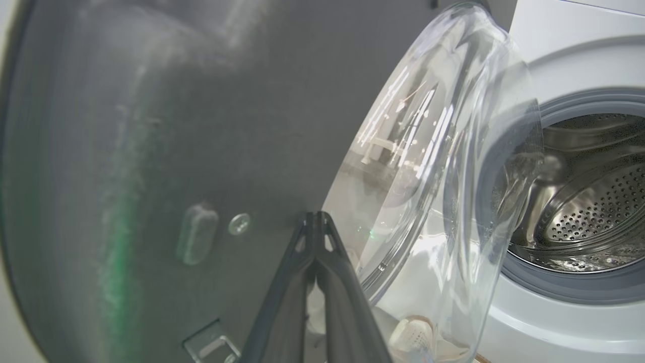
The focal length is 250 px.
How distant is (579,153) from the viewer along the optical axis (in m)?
0.528

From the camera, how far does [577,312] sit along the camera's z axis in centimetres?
37.4

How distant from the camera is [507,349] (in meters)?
0.429

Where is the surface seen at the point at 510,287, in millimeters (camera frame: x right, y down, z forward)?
(327, 191, 422)

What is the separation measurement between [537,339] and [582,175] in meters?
0.382

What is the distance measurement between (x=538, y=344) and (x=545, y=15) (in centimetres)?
50.5

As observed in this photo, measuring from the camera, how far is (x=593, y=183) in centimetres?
52.7

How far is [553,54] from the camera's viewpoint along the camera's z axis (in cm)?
30.5

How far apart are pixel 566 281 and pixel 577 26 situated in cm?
37.1

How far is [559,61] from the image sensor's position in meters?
0.308

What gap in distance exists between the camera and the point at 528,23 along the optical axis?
310 mm

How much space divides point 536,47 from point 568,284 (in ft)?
1.189

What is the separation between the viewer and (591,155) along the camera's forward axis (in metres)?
0.509

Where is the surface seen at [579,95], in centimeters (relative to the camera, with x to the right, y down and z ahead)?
(33.7, -10.9, 30.7)

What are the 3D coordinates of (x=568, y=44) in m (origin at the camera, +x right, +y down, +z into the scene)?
(0.309, -0.168, 0.291)

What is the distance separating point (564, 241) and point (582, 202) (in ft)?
0.337

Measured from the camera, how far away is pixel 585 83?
0.301m
